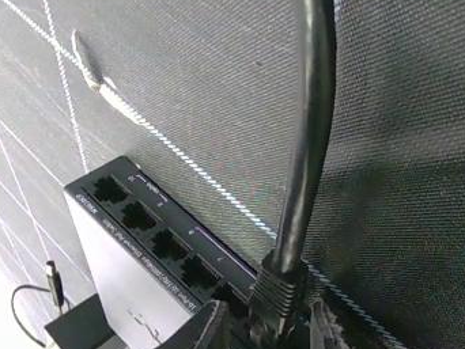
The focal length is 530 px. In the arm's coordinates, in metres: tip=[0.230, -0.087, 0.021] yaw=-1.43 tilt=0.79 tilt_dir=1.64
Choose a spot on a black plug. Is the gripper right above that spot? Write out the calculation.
Black plug: pixel (279, 299)
Spot straight below the gripper: (268, 312)
Error right in the picture ≈ 0.007 m
Error up in the picture ≈ 0.013 m
Picture right, in the arm's axes = (cos(yaw), sin(yaw)) = (cos(-1.43), sin(-1.43)) = (0.140, -0.990)
Picture up, in the arm's axes = (-sin(yaw), cos(yaw)) = (0.990, 0.140)
Move = error right × picture right + error up × picture up = 0.007 × (0.140, -0.990) + 0.013 × (0.990, 0.140) = (0.014, -0.005) m
New position = tip + move = (0.230, -0.087) + (0.014, -0.005) = (0.244, -0.092) m
Length of the move = √(0.014² + (-0.005)²) = 0.015 m
Lined up (within 0.02 m)? 0.015 < 0.02, so yes
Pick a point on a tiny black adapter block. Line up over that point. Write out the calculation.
Tiny black adapter block: pixel (86, 330)
Spot straight below the gripper: (268, 312)
Error right in the picture ≈ -0.152 m
Error up in the picture ≈ -0.158 m
Picture right, in the arm's axes = (cos(yaw), sin(yaw)) = (cos(-1.43), sin(-1.43)) = (0.140, -0.990)
Picture up, in the arm's axes = (-sin(yaw), cos(yaw)) = (0.990, 0.140)
Move = error right × picture right + error up × picture up = -0.152 × (0.140, -0.990) + (-0.158) × (0.990, 0.140) = (-0.178, 0.128) m
New position = tip + move = (0.230, -0.087) + (-0.178, 0.128) = (0.052, 0.041) m
Length of the move = √((-0.178)² + 0.128²) = 0.219 m
Already lined up (within 0.02 m)? 0.219 ≥ 0.02, so no
